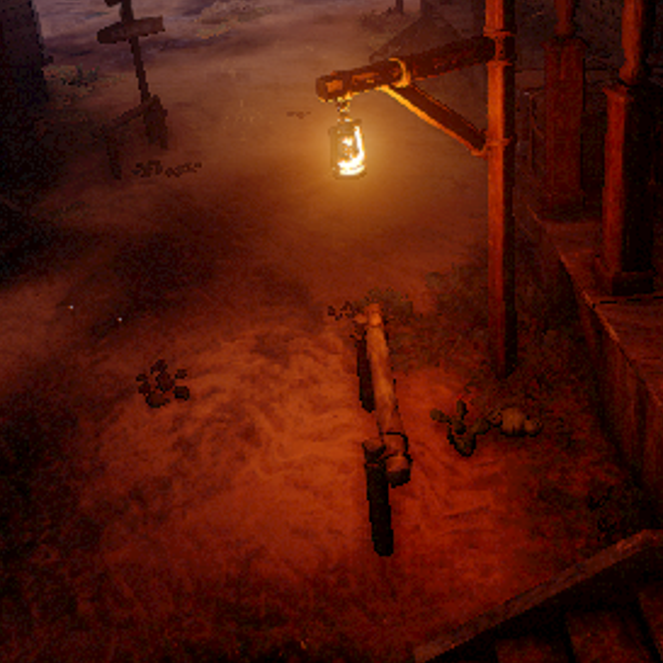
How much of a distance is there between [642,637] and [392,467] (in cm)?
157

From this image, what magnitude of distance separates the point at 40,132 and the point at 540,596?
41.7 ft

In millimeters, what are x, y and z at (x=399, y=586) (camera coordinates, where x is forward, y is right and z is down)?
(5493, 434, 1586)

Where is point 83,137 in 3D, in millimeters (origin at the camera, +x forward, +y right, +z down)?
(14326, -4760, -3793)

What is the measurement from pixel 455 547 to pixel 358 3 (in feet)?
74.5

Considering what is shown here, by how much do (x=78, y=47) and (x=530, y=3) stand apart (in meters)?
13.8

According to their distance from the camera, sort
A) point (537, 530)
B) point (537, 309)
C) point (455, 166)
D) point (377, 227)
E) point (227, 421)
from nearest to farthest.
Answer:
point (537, 530), point (227, 421), point (537, 309), point (377, 227), point (455, 166)

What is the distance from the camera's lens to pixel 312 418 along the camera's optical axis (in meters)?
6.92

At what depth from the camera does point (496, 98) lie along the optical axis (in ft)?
18.7

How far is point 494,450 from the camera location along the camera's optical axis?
6449 millimetres

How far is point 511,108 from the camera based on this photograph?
18.9 feet

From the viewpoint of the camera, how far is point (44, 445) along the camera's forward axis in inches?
275

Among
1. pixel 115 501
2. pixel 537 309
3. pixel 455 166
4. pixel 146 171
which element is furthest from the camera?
pixel 146 171

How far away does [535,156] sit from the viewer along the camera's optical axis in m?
8.76

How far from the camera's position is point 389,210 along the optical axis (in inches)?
411

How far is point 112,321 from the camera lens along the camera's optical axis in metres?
8.61

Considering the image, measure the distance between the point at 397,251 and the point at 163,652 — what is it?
5.42 m

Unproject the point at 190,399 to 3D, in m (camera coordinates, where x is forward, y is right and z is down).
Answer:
(7.34, -1.30, 0.55)

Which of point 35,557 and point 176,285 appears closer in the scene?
point 35,557

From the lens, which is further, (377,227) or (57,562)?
(377,227)

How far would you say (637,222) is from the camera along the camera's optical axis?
5935 mm

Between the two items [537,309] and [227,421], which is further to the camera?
[537,309]

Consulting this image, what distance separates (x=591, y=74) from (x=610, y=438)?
181 inches
